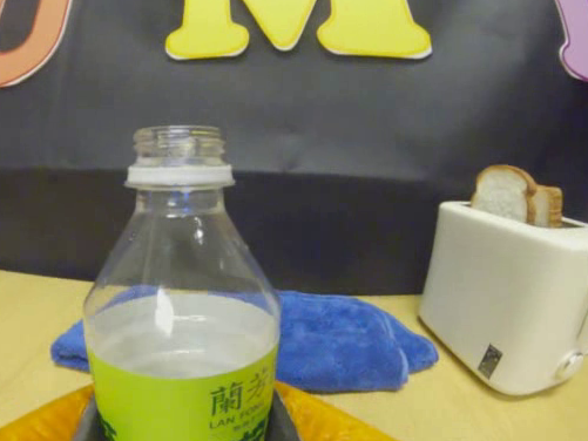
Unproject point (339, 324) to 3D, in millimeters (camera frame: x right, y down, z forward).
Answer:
(51, 118, 372)

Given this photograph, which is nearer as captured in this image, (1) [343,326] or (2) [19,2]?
(1) [343,326]

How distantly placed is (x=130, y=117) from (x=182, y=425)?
480 millimetres

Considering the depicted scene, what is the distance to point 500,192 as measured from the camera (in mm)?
351

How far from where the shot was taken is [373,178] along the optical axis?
1.489ft

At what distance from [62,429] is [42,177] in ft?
1.74

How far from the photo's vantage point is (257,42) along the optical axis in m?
0.44

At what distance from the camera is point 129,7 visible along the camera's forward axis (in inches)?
17.64

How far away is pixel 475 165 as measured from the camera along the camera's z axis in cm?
44.3

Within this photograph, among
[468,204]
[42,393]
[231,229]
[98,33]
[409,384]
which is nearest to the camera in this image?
[231,229]

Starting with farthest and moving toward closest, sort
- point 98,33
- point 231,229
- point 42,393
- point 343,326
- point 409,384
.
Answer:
point 98,33, point 343,326, point 409,384, point 42,393, point 231,229

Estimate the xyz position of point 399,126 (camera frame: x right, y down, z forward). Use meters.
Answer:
(0.135, -0.128, 0.443)

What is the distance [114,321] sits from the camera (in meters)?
0.09

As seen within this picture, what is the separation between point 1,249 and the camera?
0.51 metres

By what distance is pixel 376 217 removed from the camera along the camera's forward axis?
467 mm

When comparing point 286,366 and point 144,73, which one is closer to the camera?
point 286,366

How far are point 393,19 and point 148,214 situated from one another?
1.561 feet

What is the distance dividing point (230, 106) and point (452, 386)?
1.430 feet

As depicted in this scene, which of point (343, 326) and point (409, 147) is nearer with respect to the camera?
point (343, 326)

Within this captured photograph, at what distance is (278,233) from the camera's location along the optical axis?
479 millimetres

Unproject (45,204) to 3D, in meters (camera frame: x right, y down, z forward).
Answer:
(-0.377, -0.029, 0.488)

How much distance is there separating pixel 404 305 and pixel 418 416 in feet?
0.77

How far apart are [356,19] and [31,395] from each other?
0.58 metres
